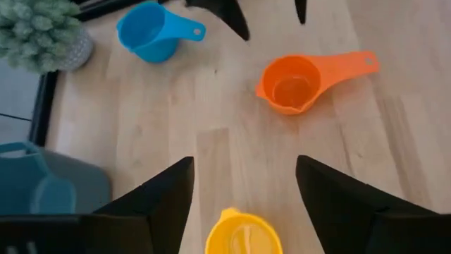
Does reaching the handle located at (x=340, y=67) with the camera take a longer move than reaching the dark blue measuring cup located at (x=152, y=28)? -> No.
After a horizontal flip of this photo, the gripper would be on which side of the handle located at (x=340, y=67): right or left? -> Right.
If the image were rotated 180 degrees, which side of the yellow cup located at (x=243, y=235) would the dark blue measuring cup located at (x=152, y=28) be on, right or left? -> Right.
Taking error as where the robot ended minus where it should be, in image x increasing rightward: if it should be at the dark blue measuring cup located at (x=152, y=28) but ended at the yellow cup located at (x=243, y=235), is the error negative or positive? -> Positive.
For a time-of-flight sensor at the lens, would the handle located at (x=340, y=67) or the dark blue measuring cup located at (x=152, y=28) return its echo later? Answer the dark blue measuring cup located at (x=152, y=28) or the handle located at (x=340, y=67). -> The dark blue measuring cup.
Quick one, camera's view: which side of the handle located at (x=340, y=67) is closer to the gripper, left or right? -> Left.
